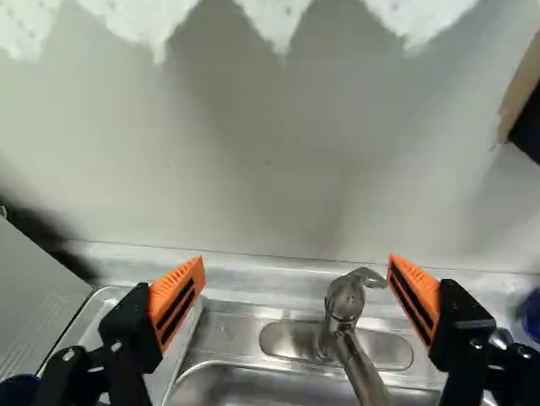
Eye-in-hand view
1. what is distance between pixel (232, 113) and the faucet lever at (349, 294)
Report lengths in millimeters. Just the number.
238
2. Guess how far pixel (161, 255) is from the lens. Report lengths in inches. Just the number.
18.2
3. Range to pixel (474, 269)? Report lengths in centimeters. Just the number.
35.6
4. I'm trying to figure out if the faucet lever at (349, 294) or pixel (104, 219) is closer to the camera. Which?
faucet lever at (349, 294)
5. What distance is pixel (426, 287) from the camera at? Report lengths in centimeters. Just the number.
12.5
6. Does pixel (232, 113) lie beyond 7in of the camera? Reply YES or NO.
YES
